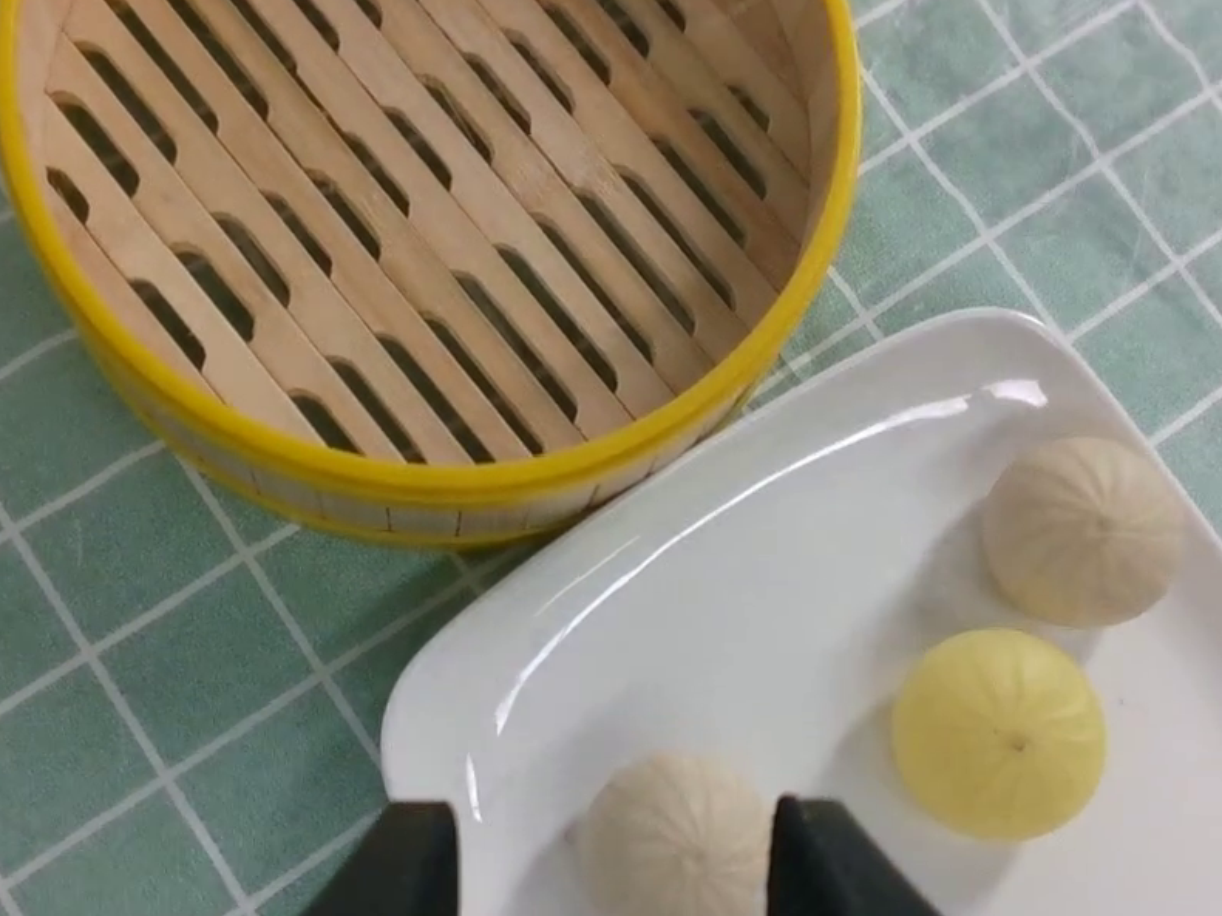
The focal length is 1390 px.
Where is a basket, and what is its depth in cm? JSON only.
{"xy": [434, 195], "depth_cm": 39.2}
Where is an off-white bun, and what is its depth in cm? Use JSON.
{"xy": [674, 828], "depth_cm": 34.2}
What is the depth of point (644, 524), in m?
0.386
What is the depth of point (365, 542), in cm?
39.3
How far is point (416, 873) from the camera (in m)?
0.099
